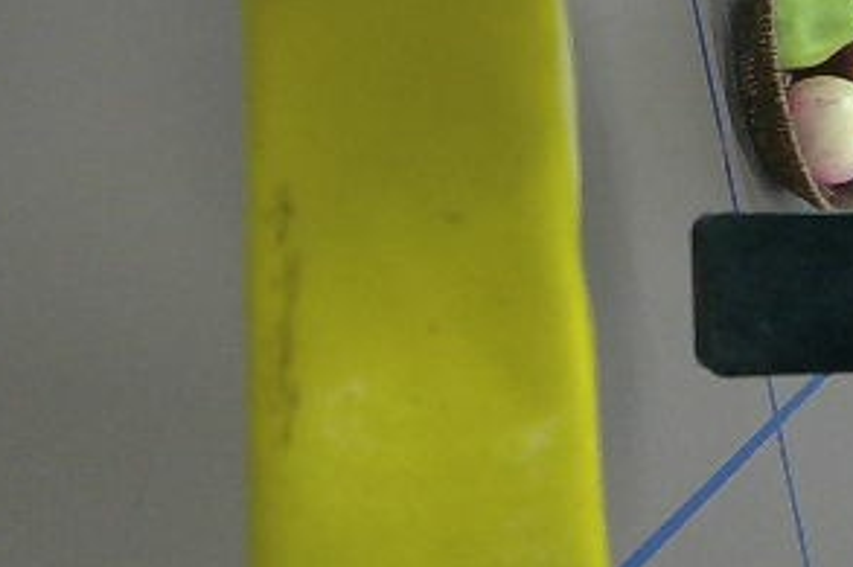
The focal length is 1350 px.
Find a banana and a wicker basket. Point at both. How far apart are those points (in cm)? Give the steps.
Banana: at (429, 530), depth ~ 12.3 cm
Wicker basket: at (758, 85), depth ~ 102.8 cm
Offset in the image plane ~ 32.2 cm
Depth offset = 102.8 - 12.3 = 90.5 cm
Distance = sqrt(offset in the image plane**2 + depth offset**2) = sqrt(32.2**2 + 90.5**2) = 96.1 cm
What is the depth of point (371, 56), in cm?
12.8
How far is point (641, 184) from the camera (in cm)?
86.0
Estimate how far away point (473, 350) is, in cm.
12.5
